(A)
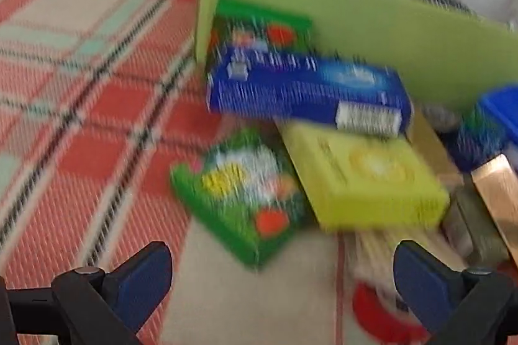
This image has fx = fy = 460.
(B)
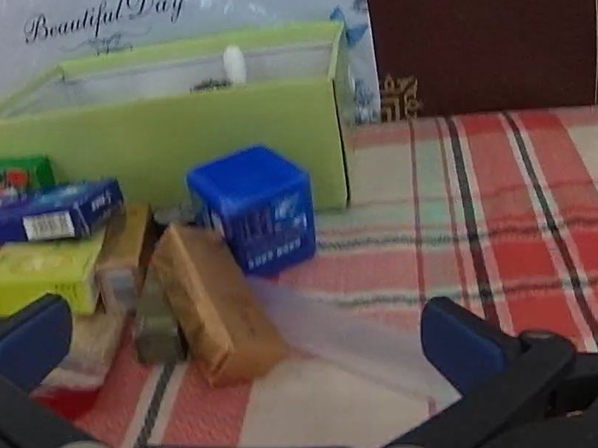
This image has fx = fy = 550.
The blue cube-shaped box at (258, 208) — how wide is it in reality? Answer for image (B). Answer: 6 centimeters wide.
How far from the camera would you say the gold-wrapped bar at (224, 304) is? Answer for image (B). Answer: The depth is 24 centimeters.
